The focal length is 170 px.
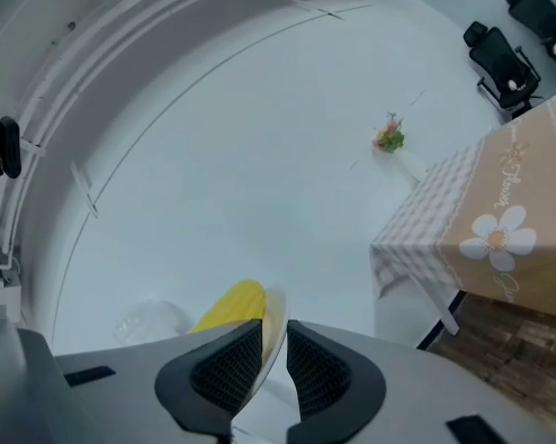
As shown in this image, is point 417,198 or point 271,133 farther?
point 271,133

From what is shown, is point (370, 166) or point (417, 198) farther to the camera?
point (370, 166)

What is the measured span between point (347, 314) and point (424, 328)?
0.523 metres

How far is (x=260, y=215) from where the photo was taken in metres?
0.784

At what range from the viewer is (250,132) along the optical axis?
0.832 metres

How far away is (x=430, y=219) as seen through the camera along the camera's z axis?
1.479 feet

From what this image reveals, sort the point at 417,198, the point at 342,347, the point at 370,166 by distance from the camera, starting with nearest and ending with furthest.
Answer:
the point at 342,347
the point at 417,198
the point at 370,166

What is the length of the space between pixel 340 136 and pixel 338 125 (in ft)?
0.231

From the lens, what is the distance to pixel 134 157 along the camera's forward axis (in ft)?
2.819

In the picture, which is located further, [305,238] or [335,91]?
[335,91]

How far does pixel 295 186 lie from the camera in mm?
790

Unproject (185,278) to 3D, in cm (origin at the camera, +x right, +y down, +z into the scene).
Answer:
(-46.9, 27.8, 76.8)

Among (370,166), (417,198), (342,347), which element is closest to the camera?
(342,347)

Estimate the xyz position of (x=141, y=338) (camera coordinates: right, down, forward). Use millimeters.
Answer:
(-585, 485, 509)

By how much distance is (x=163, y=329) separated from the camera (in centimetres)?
61.4

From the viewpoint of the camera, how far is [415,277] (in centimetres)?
56.3

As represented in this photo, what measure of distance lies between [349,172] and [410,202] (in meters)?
0.323

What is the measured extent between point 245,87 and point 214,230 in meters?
0.858

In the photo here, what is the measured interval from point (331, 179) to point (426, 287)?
2.245 feet

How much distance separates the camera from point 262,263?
2.497ft

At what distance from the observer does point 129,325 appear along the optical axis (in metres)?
0.526

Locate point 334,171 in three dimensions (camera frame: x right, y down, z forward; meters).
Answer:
(0.273, -0.247, 0.791)

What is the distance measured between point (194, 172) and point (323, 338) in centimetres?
93.4
